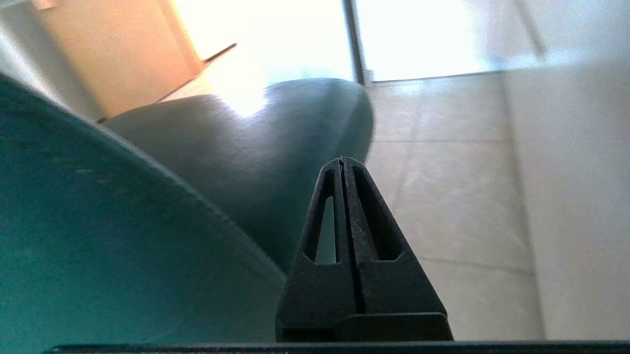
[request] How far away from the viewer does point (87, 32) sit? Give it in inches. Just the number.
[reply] 82
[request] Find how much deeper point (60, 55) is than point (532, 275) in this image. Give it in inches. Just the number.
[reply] 47
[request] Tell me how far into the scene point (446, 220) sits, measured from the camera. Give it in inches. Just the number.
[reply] 37
